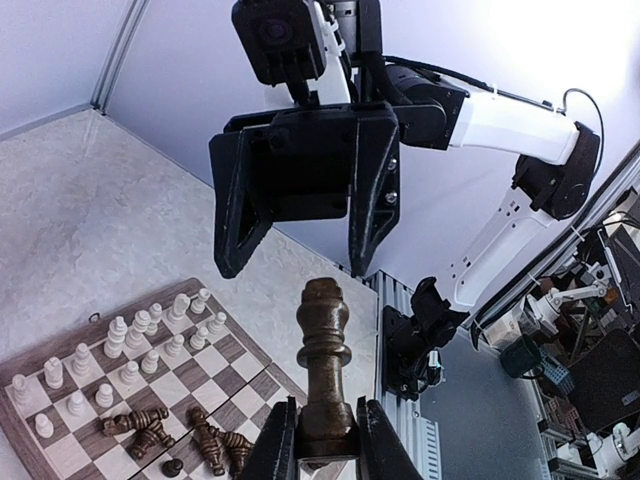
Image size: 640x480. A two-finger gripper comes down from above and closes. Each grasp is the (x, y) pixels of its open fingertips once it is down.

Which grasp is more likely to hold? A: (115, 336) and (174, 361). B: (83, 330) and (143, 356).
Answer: B

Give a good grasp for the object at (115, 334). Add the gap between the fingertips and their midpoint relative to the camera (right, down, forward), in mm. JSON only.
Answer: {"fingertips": [[87, 328], [142, 352]], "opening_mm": 57, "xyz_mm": [-188, 91, 276]}

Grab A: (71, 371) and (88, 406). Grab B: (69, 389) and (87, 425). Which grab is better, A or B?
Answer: B

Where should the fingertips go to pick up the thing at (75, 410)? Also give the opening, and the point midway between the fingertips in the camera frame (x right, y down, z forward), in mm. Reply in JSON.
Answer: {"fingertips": [[56, 405], [95, 410]], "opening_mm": 36, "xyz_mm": [-204, 139, 222]}

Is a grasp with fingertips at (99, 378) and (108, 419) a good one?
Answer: Yes

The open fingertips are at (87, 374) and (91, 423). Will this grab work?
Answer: No

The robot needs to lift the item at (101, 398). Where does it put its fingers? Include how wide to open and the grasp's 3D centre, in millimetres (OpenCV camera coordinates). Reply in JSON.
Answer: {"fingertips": [[100, 381], [108, 416]], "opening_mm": 33, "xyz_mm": [-188, 137, 245]}

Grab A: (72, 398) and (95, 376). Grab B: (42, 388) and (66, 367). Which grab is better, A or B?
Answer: B

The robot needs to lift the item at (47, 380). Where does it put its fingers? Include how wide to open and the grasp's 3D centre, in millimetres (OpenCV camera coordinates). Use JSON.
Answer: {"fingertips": [[42, 364], [67, 392]], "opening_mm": 34, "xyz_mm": [-226, 117, 224]}

